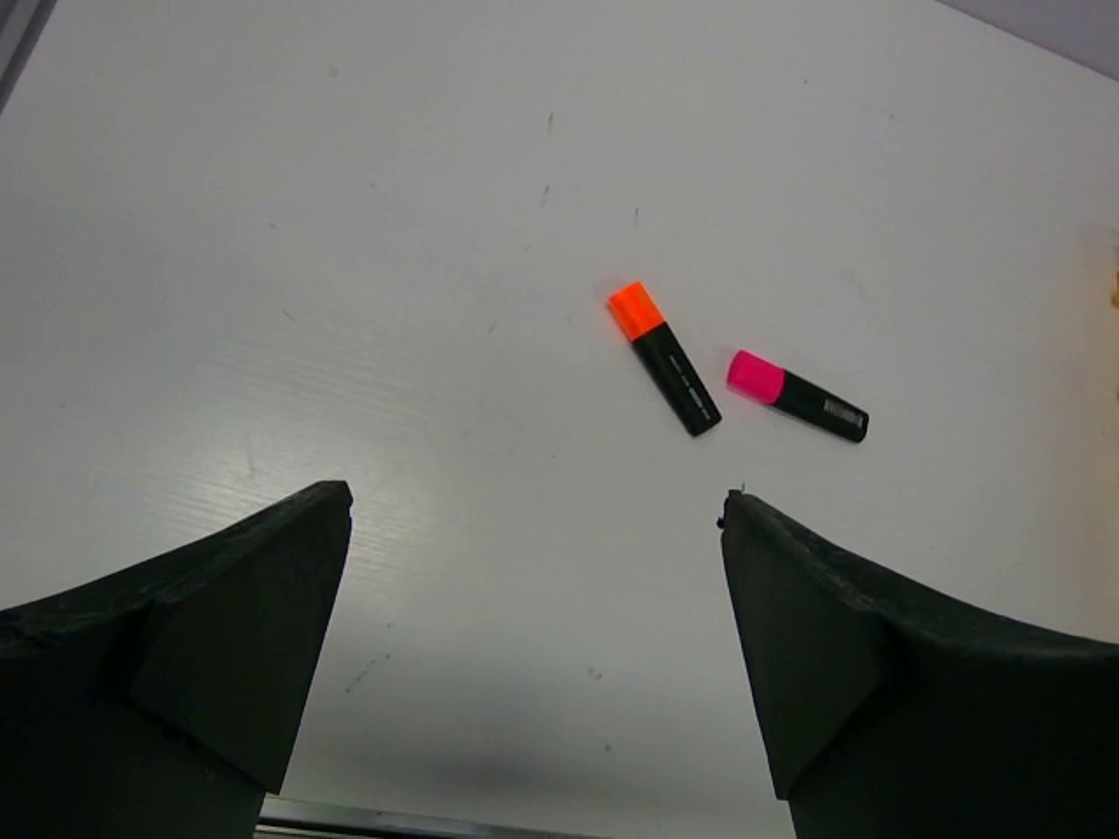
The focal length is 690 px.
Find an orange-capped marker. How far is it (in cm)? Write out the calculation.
Position in the image: (632, 305)
Edges: (622, 290), (708, 428)
Span in pixels = sqrt((708 - 622)**2 + (428 - 290)**2) = 163 px
Actual span ~ 10.2 cm
Distance from the camera = focal length * actual span / span in pixels = 690 * 10.2 / 163 = 43.2 cm
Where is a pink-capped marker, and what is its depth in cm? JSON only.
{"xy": [756, 376], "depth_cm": 44.3}
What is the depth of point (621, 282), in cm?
45.0
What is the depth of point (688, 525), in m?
0.423
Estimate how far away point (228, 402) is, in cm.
36.7
